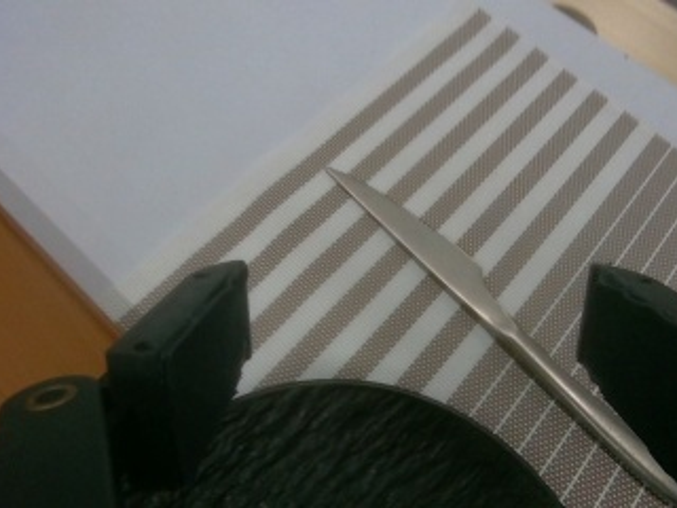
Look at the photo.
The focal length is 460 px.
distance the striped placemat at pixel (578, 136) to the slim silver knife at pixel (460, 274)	11.7 centimetres.
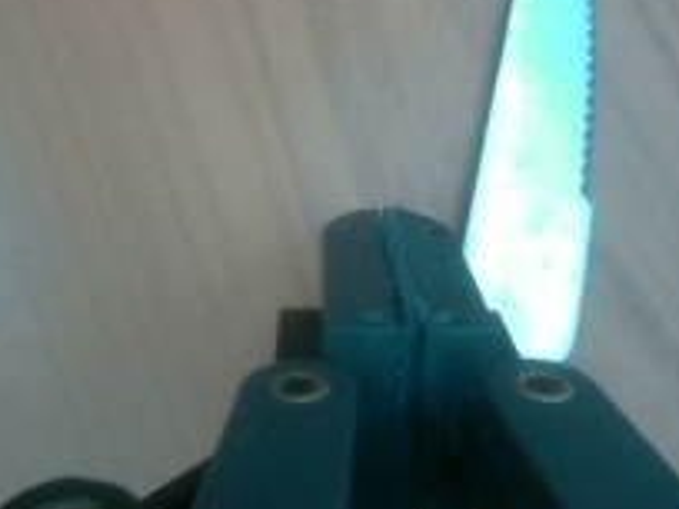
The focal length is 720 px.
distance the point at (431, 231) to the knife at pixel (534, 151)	3.9 centimetres.
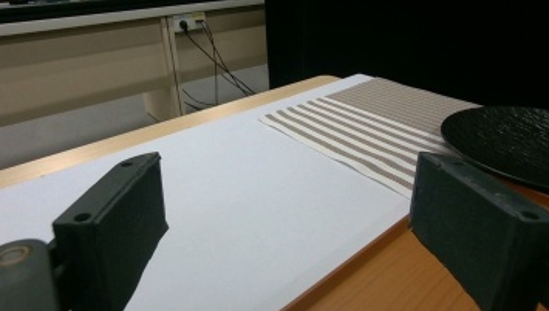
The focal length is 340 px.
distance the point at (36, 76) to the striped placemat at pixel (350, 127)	128.3 centimetres.
